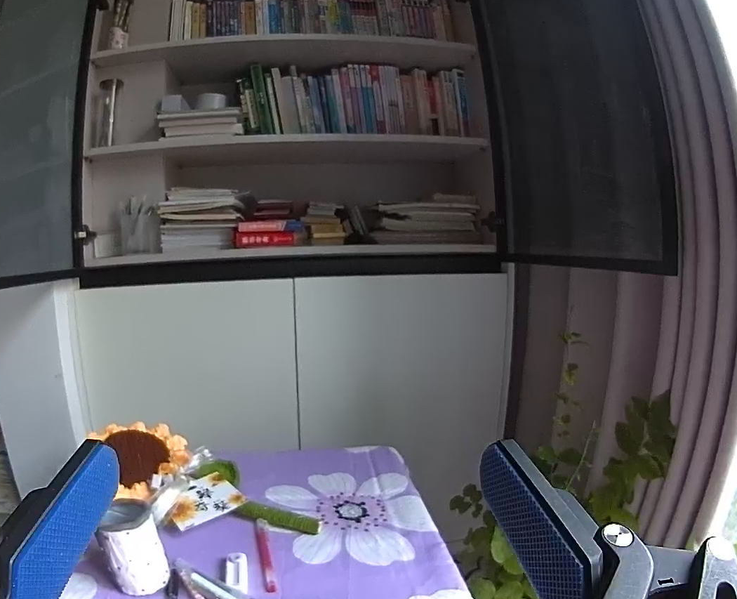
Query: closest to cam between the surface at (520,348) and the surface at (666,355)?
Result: The surface at (666,355)
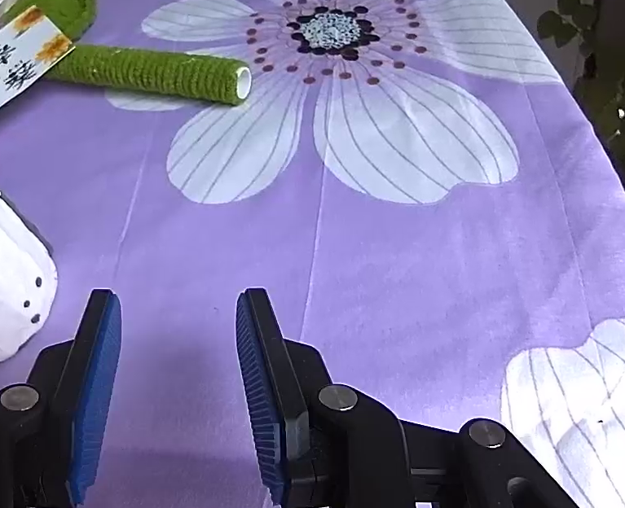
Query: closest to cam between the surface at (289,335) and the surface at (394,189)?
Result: The surface at (289,335)
